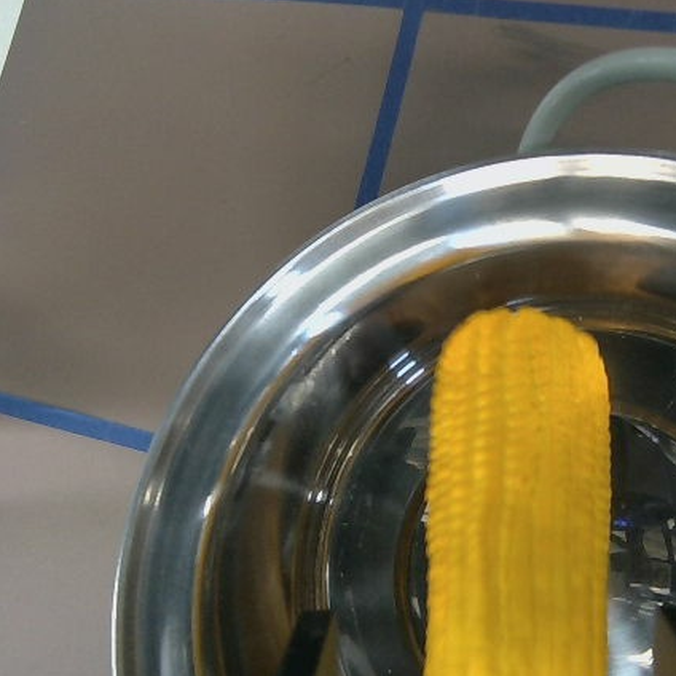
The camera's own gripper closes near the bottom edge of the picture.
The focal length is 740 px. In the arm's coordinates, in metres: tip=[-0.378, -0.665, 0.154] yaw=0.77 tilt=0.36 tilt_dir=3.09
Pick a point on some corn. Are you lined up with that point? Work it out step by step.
Corn: at (520, 407)
Spot straight below the gripper: (517, 615)
Error right in the image ≈ 0.001 m
Error up in the image ≈ 0.057 m
Image right, in the arm's axes = (cos(yaw), sin(yaw)) = (cos(0.77), sin(0.77)) = (0.718, 0.696)
Image up, in the arm's axes = (-sin(yaw), cos(yaw)) = (-0.696, 0.718)
Move = error right * image right + error up * image up = 0.001 * (0.718, 0.696) + 0.057 * (-0.696, 0.718) = (-0.039, 0.042) m
Target = tip + move = (-0.378, -0.665) + (-0.039, 0.042) = (-0.417, -0.623) m
Length of the move = sqrt((-0.039)^2 + 0.042^2) = 0.057 m
Lined up (within 0.02 m)? 0.057 >= 0.02, so no
